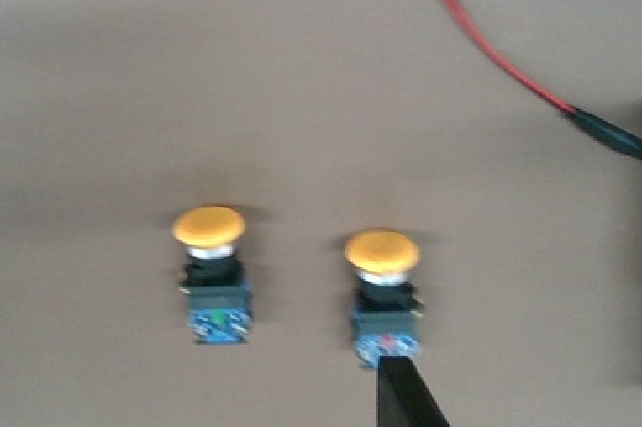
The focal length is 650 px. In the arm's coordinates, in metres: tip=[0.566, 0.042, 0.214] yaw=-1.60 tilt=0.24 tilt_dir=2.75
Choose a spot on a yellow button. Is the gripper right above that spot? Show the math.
Yellow button: at (209, 227)
Where the gripper would land: (245, 116)
Error right in the image ≈ -0.020 m
Error up in the image ≈ -0.059 m
Image right, in the arm's axes = (cos(yaw), sin(yaw)) = (cos(-1.60), sin(-1.60)) = (-0.029, -1.000)
Image up, in the arm's axes = (-sin(yaw), cos(yaw)) = (1.000, -0.029)
Move = error right * image right + error up * image up = -0.020 * (-0.029, -1.000) + (-0.059) * (1.000, -0.029) = (-0.058, 0.022) m
Target = tip + move = (0.566, 0.042) + (-0.058, 0.022) = (0.508, 0.064) m
Distance to move = sqrt((-0.058)^2 + 0.022^2) = 0.062 m
Lined up (within 0.02 m)? 0.062 >= 0.02, so no
